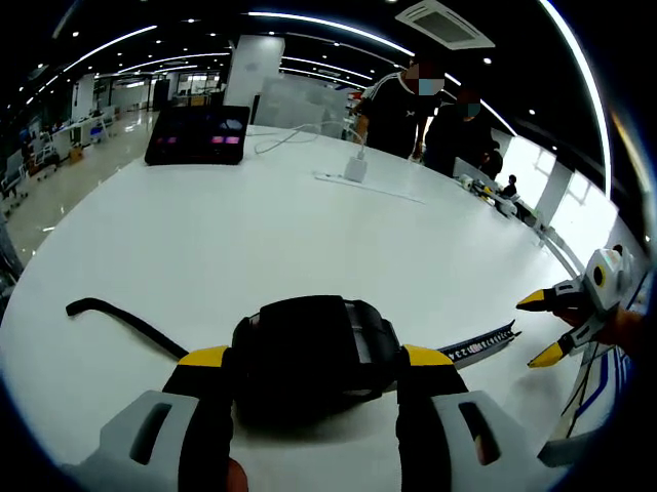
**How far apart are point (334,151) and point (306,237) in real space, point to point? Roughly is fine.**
552 mm.

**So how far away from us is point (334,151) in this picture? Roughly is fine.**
703 mm.

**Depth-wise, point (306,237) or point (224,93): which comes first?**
Point (306,237).

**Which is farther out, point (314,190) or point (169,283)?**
Point (314,190).

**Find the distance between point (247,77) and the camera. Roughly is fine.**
2980 mm.

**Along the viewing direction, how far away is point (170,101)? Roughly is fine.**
3289 mm.

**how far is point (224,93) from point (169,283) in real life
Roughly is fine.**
4761 mm.

